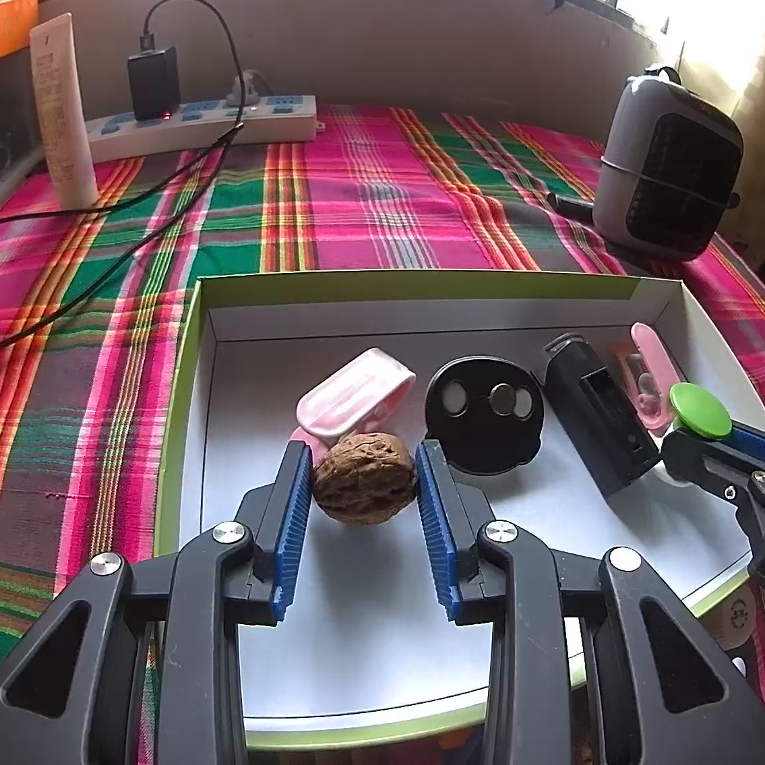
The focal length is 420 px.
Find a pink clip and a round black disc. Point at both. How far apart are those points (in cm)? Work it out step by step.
Pink clip: pixel (357, 395), depth ≈ 12.9 cm
Round black disc: pixel (485, 415), depth ≈ 13.4 cm
Difference in the image plane ≈ 4.4 cm
Depth difference = 13.4 - 12.9 = 0.5 cm
Straight-line distance = √(difference in the image plane² + depth difference²) = √(4.4² + 0.5²) = 4.4 cm
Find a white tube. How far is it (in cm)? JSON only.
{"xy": [64, 112], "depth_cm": 18.9}
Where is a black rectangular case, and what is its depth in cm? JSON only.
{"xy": [600, 415], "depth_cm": 13.8}
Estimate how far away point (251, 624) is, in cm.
6.5
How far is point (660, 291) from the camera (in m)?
0.18
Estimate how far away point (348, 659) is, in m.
0.10
